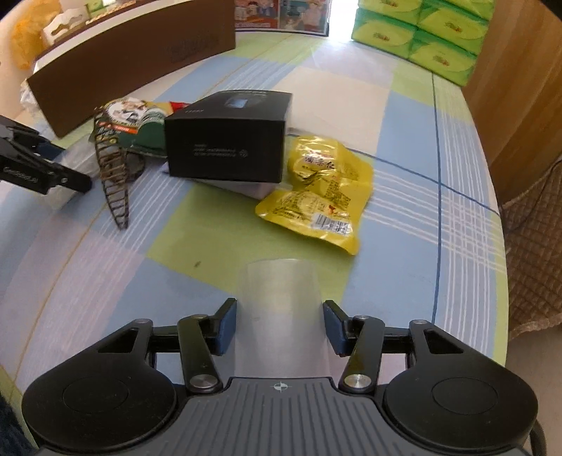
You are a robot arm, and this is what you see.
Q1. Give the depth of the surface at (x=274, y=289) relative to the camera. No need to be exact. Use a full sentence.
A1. The camera is separated from the surface at (x=274, y=289) by 12 cm.

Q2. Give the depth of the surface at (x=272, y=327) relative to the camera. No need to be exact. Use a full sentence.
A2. The camera is separated from the surface at (x=272, y=327) by 11 cm.

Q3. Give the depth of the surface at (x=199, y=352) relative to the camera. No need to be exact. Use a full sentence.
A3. The camera is separated from the surface at (x=199, y=352) by 7 cm.

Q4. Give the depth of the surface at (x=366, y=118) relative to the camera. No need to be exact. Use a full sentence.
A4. The camera is separated from the surface at (x=366, y=118) by 28 cm.

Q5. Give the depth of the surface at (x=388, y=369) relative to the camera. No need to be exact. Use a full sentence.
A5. The camera is separated from the surface at (x=388, y=369) by 14 cm.

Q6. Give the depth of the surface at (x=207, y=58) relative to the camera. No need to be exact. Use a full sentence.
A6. The camera is separated from the surface at (x=207, y=58) by 35 cm.

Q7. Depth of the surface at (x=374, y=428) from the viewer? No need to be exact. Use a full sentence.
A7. The camera sees the surface at (x=374, y=428) at a depth of 4 cm.

